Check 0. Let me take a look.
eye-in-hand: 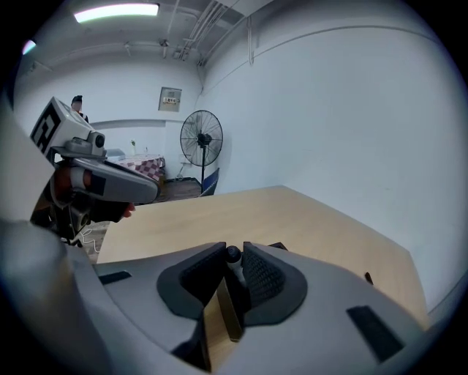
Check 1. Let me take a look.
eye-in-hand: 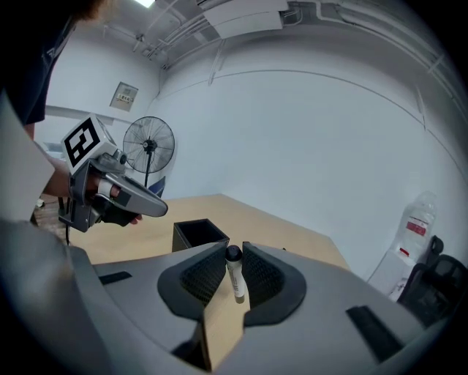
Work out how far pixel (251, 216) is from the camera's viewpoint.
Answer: Approximately 673 mm
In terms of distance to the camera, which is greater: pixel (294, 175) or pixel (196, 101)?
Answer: Pixel (196, 101)
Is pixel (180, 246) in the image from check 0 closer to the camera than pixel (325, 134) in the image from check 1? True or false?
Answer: True
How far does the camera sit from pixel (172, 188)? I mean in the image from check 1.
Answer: Approximately 1388 mm
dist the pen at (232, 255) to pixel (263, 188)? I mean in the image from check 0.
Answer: Approximately 627 mm
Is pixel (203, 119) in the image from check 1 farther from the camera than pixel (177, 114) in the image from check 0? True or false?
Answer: False
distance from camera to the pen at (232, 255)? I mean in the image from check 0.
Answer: Approximately 101 mm
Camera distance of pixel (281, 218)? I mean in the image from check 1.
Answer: Approximately 795 mm
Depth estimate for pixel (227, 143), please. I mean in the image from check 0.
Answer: Approximately 1388 mm
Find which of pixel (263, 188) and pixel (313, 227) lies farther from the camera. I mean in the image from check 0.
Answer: Pixel (263, 188)
